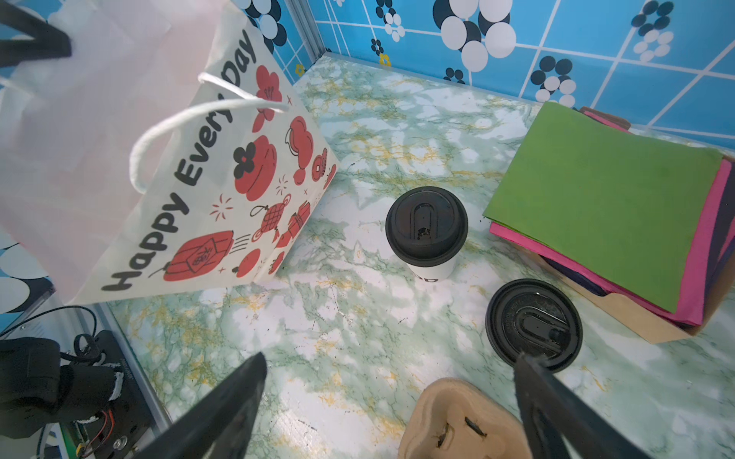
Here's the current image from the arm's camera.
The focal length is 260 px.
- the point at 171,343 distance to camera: 405 mm.
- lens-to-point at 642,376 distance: 265 mm.
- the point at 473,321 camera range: 324 mm.
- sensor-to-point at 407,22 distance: 538 mm.
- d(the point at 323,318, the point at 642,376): 372 mm.
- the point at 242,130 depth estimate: 241 mm.
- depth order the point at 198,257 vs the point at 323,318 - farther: The point at 323,318.
